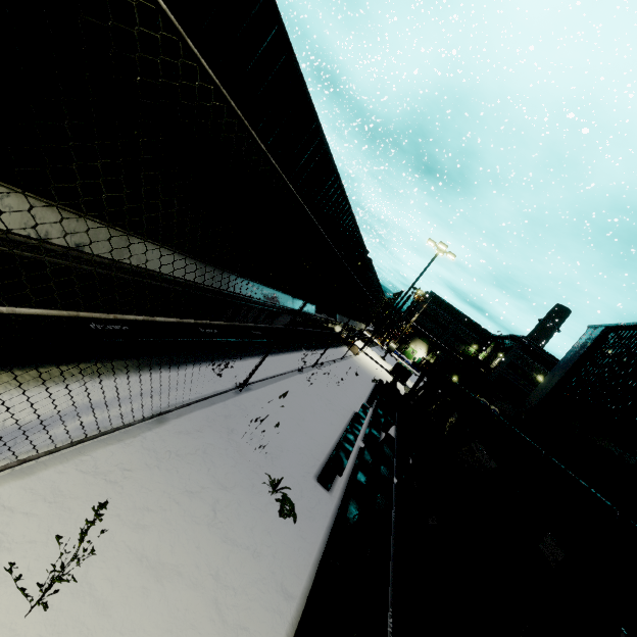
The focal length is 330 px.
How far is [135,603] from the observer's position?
7.53 ft

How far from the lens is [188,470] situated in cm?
365

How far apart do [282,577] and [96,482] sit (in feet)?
6.56

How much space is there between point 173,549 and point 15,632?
42.8 inches

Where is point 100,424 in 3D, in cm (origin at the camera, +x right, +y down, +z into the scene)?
(-218, 106, 327)

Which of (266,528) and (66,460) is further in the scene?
(266,528)

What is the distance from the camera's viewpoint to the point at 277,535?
12.1 feet

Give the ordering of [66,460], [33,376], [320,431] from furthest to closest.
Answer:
[320,431] > [33,376] > [66,460]

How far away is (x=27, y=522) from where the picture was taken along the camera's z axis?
2.29 m

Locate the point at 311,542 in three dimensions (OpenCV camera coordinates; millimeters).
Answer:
(-86, 2718, 3960)

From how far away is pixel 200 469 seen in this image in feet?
12.4

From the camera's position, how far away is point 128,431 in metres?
3.58

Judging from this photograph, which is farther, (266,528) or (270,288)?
(270,288)

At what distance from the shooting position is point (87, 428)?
314 cm

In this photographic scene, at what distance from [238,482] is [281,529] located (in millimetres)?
737

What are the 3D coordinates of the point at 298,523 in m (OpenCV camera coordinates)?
(-0.25, 2.57, 4.10)

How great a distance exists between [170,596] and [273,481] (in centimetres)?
198

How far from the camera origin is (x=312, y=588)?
3382 millimetres

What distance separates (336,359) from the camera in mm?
14571

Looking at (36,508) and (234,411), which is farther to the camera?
(234,411)

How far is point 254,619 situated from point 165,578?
2.76 feet

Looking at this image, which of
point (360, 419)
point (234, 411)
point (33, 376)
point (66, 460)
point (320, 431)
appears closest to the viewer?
point (66, 460)

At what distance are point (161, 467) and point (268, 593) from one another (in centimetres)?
160
